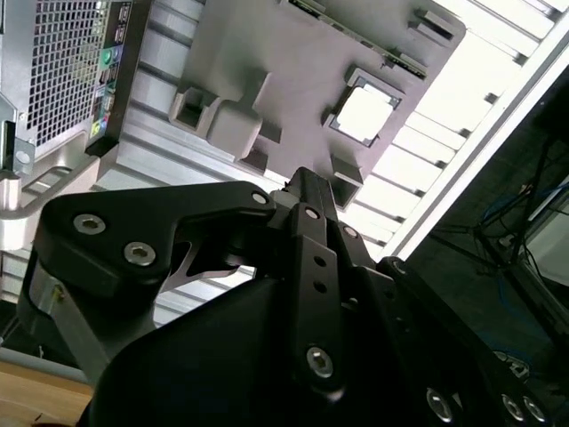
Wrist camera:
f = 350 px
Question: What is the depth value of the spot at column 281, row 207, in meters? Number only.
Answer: 0.127

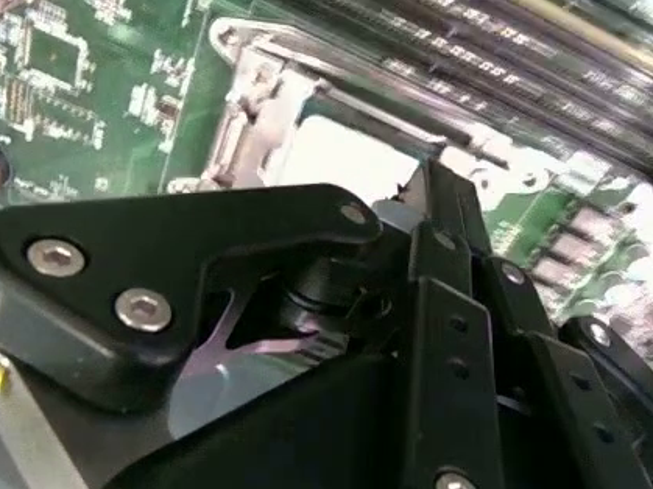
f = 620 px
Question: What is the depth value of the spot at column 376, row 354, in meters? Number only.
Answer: 0.089

